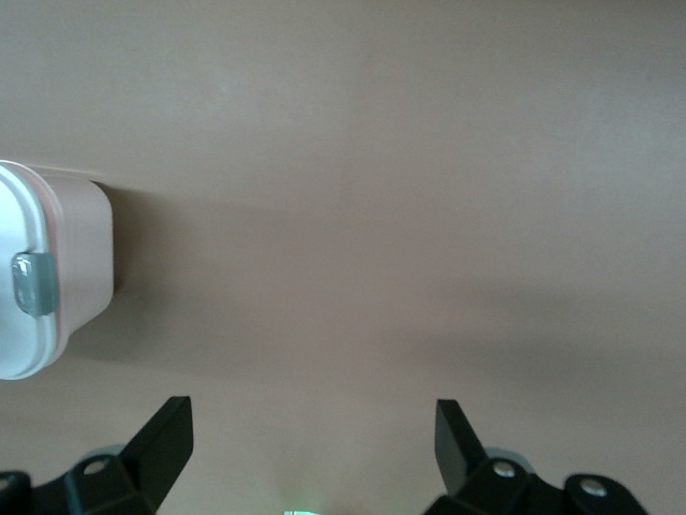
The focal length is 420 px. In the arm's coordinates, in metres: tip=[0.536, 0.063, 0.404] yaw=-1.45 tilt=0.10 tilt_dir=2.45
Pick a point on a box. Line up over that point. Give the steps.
Box: pixel (64, 267)
Going straight down, the gripper lands at: (357, 246)
Error right in the picture: about -0.315 m
Error up in the picture: about -0.001 m
Picture right, in the arm's axes = (cos(yaw), sin(yaw)) = (cos(-1.45), sin(-1.45)) = (0.121, -0.993)
Picture up, in the arm's axes = (-sin(yaw), cos(yaw)) = (0.993, 0.121)
Move = error right * picture right + error up * picture up = -0.315 * (0.121, -0.993) + (-0.001) * (0.993, 0.121) = (-0.039, 0.313) m
Goal = tip + move = (0.536, 0.063) + (-0.039, 0.313) = (0.497, 0.376) m
Length of the move = sqrt((-0.039)^2 + 0.313^2) = 0.315 m
Already lined up (within 0.02 m)? 0.315 >= 0.02, so no
